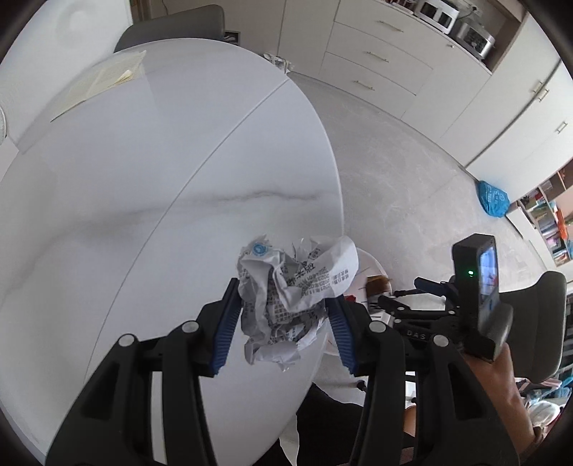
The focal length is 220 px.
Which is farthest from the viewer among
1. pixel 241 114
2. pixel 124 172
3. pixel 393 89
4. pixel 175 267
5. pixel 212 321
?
pixel 393 89

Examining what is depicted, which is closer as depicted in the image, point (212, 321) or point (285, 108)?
point (212, 321)

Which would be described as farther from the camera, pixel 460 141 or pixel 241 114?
pixel 460 141

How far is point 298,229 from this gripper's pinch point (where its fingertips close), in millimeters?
140

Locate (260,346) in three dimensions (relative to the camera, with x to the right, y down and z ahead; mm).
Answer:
(-11, 57, 100)

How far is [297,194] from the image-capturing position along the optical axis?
0.918 ft

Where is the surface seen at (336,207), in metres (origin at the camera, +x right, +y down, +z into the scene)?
(0.070, -0.033, 0.281)

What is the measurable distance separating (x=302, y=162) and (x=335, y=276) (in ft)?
0.77

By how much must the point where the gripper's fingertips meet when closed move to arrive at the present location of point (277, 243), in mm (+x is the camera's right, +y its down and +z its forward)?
(-5, -23, 123)

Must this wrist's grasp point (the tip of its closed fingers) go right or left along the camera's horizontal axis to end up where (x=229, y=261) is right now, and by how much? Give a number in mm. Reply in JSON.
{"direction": "left", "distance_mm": 58}

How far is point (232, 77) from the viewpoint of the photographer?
0.36 meters

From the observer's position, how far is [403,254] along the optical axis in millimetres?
1122

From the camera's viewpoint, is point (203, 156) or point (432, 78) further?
point (432, 78)

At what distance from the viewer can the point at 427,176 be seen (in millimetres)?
1381

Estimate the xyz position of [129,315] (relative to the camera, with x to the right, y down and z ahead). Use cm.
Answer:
(-18.0, 9.7, 19.9)

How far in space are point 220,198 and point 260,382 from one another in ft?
0.73

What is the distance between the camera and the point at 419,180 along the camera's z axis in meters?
1.35

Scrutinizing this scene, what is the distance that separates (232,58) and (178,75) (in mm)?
138

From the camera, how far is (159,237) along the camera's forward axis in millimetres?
237

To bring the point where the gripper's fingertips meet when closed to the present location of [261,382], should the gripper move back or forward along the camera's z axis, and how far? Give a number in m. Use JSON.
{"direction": "forward", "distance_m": 0.067}

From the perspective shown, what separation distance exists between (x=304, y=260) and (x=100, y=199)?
12.55 inches

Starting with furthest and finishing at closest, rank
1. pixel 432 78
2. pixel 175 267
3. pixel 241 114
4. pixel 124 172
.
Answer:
pixel 432 78 > pixel 241 114 > pixel 124 172 > pixel 175 267

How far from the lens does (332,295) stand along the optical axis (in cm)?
9.6

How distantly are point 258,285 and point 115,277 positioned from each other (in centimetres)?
22.8

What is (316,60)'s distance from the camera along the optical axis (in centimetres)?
139.3

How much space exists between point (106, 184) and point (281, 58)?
6.238ft

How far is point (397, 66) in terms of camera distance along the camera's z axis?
112.3cm
